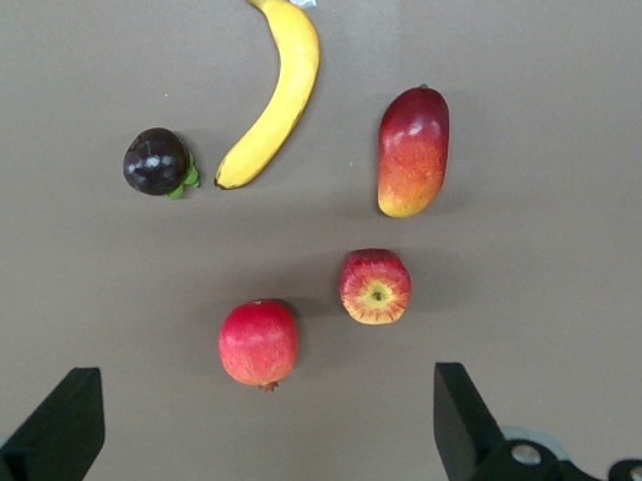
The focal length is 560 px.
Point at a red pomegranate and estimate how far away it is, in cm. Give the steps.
Position in the image: (260, 339)
Edge pixels: (258, 300), (258, 386)
Apparent size = 386 - 300 = 86 px
Physical size ≈ 7.8 cm
Depth = focal length × physical size / apparent size = 560 × 7.8 / 86 = 50.8 cm
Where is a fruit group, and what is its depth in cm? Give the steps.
Position in the image: (376, 289)
Edge pixels: (339, 286), (410, 286)
Apparent size = 410 - 339 = 71 px
Physical size ≈ 6.5 cm
Depth = focal length × physical size / apparent size = 560 × 6.5 / 71 = 51.3 cm
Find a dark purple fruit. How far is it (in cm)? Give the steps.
Position in the image: (160, 167)
Edge pixels: (123, 162), (193, 162)
Apparent size = 193 - 123 = 70 px
Physical size ≈ 6.3 cm
Depth = focal length × physical size / apparent size = 560 × 6.3 / 70 = 50.4 cm
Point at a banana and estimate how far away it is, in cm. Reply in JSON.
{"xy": [294, 35], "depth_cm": 50.7}
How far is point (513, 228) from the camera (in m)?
0.559
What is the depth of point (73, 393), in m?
0.133
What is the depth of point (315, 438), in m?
0.598
